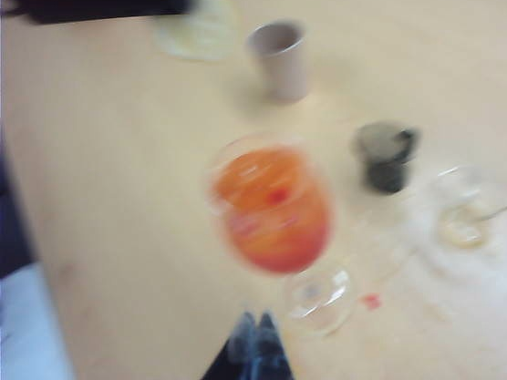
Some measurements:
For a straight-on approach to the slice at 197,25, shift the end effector 4.5cm to the left and 2.9cm up.
